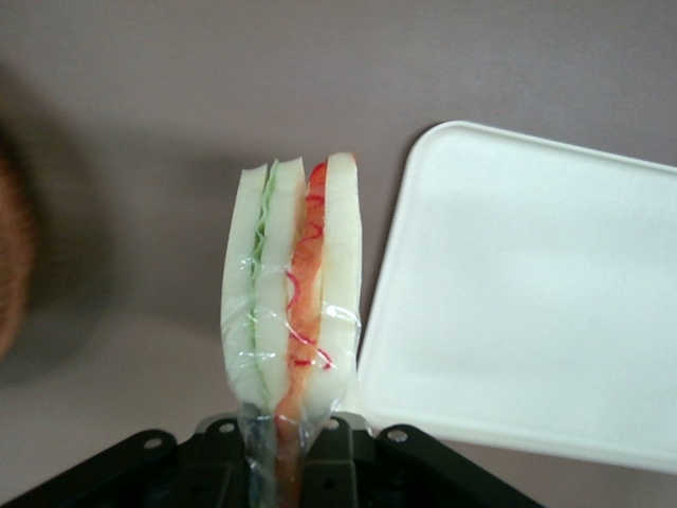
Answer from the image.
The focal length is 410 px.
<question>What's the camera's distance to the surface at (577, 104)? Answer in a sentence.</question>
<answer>The surface at (577, 104) sits 29.4 centimetres from the camera.</answer>
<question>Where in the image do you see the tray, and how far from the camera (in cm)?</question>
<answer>(529, 307), 34.5 centimetres</answer>
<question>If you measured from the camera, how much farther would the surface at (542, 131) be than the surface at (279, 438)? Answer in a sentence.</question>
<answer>Depth-wise, the surface at (542, 131) exceeds the surface at (279, 438) by 18.8 centimetres.</answer>
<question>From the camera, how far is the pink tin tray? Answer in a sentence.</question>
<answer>I can't tell, because I don't see any pink tin tray.</answer>
